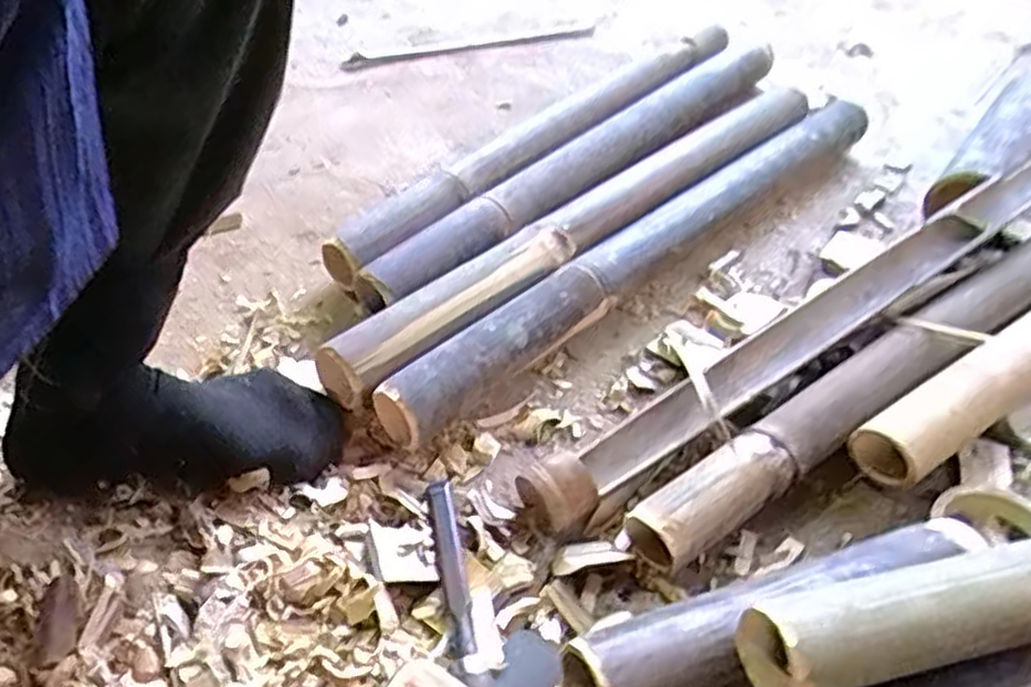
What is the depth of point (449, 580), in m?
0.512
